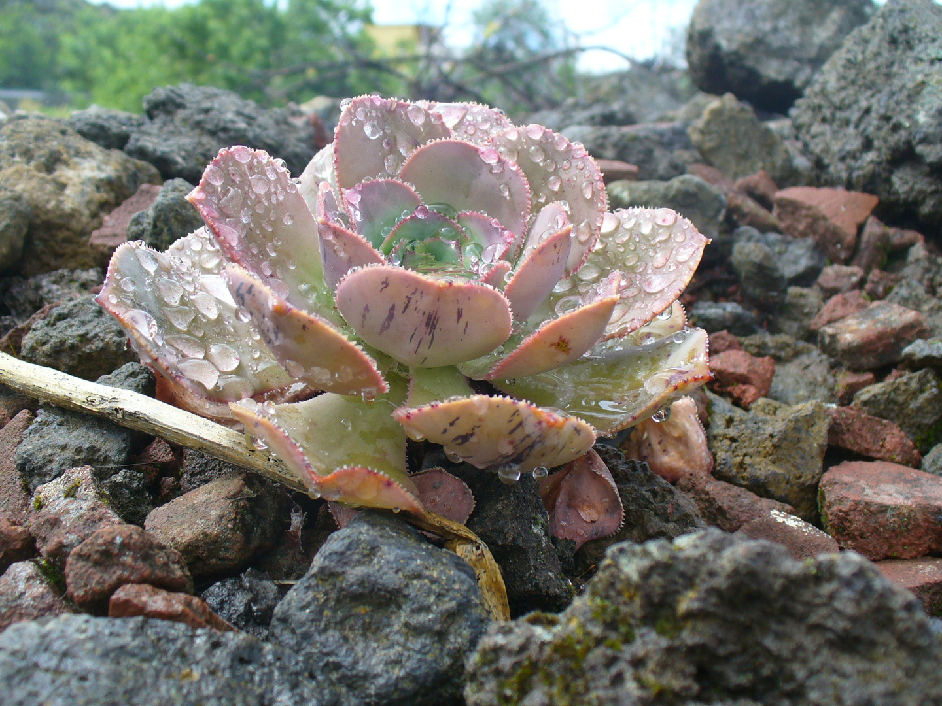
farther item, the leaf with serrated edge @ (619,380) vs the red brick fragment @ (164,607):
leaf with serrated edge
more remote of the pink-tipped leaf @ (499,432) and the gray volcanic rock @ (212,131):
gray volcanic rock
